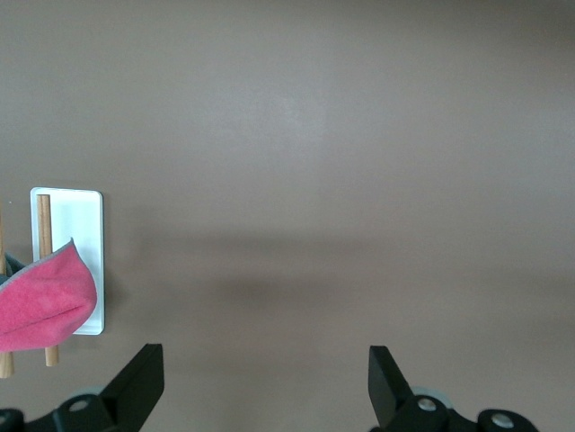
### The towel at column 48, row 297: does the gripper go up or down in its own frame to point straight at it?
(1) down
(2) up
1

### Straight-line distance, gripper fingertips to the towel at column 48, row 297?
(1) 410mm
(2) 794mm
1

